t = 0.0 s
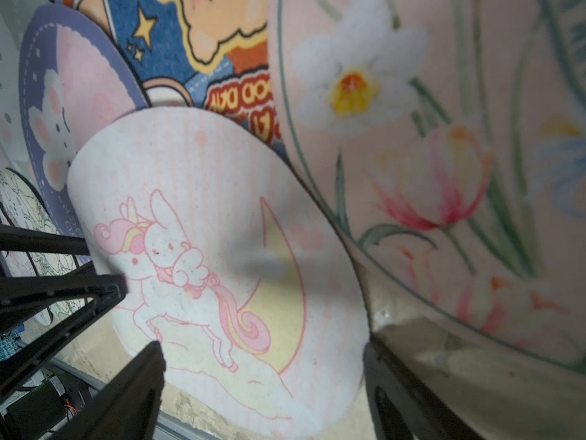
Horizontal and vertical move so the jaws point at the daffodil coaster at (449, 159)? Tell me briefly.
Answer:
Shift it 4.9 cm to the right and 7.2 cm up.
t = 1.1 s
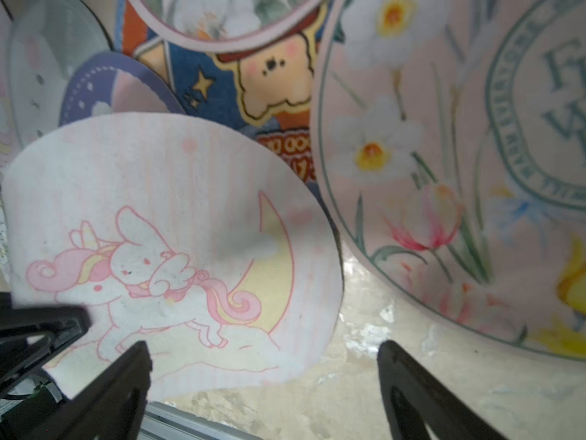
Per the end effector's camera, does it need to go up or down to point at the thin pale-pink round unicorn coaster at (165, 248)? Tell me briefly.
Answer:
Up, in the camera frame.
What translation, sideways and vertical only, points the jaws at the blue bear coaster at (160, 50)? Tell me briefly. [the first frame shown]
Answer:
You'd go 4.6 cm to the left and 10.1 cm up.
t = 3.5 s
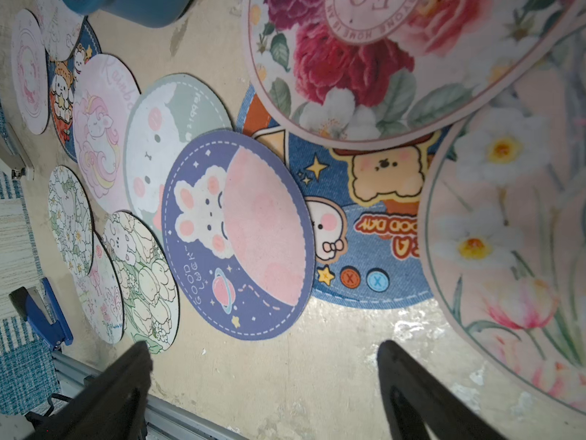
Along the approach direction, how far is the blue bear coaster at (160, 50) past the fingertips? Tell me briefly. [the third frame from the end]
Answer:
About 6.3 cm along the axis.
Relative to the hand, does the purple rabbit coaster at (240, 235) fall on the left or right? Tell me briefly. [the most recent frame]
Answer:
Left, judging by the image.
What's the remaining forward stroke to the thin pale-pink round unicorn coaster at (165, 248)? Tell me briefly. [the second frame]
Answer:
I'd say 4.7 cm.
